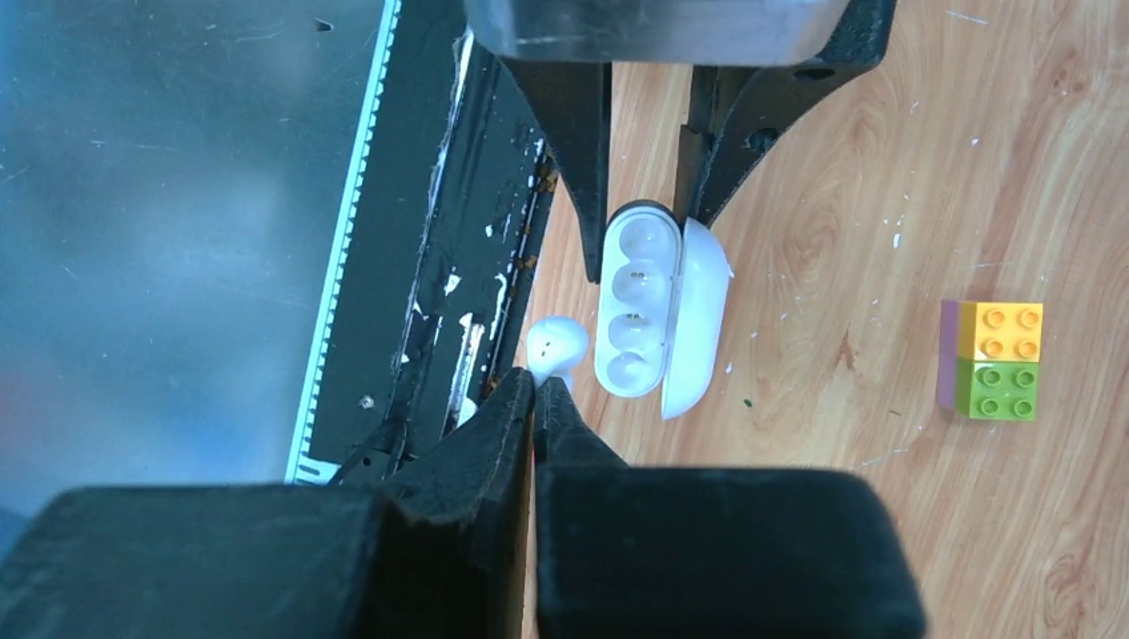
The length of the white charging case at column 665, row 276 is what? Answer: 0.059 m.
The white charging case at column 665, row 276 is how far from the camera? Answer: 0.180 m.
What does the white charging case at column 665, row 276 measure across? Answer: 0.039 m.
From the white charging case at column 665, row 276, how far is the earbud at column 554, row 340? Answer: 0.052 m.
